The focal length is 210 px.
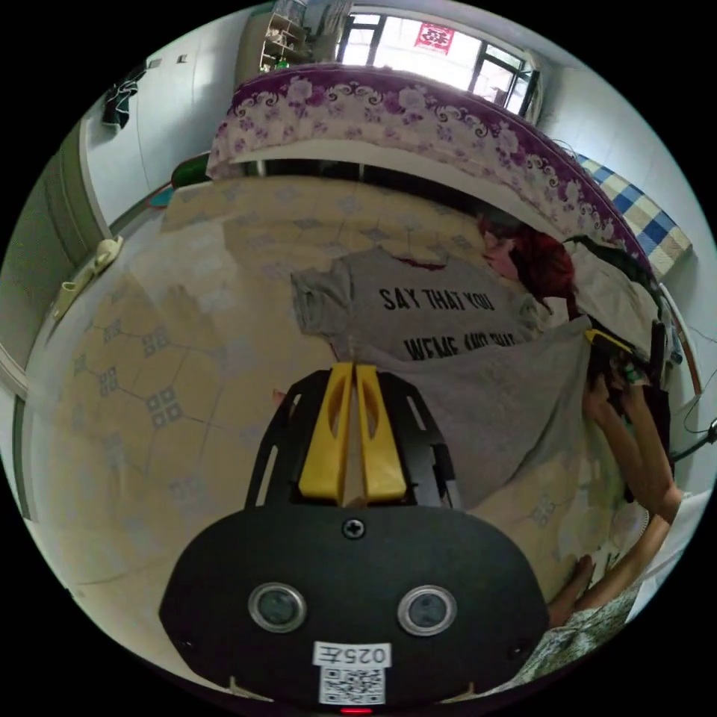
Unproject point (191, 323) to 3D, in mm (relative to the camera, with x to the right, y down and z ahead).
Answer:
(-329, -83, 318)

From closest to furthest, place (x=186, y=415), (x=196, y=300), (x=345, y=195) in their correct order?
1. (x=186, y=415)
2. (x=196, y=300)
3. (x=345, y=195)

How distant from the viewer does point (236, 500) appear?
216mm

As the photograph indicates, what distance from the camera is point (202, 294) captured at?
1.148 ft

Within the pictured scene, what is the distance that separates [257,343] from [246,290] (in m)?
0.138

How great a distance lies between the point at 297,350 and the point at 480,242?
82.5 cm

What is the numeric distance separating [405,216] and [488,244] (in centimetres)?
37.7

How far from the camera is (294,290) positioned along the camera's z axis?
39.3cm

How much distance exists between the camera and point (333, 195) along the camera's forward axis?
0.532m

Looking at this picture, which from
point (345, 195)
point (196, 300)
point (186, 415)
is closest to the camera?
point (186, 415)

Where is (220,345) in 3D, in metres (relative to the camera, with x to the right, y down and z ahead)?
(-0.245, -0.036, 0.312)

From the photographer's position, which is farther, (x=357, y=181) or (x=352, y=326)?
(x=357, y=181)

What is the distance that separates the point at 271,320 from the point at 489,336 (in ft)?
1.536

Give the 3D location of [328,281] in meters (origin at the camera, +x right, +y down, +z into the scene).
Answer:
(-0.070, -0.177, 0.411)

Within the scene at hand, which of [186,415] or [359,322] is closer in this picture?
[186,415]

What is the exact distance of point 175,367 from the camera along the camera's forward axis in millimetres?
276

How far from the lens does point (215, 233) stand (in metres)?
0.437

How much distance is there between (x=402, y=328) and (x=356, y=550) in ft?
1.247

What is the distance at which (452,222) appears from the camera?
0.645m

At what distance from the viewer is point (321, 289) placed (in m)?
0.401

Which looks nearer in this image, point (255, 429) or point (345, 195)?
point (255, 429)

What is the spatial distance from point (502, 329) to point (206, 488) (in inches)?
26.54

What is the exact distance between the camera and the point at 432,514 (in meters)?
0.048
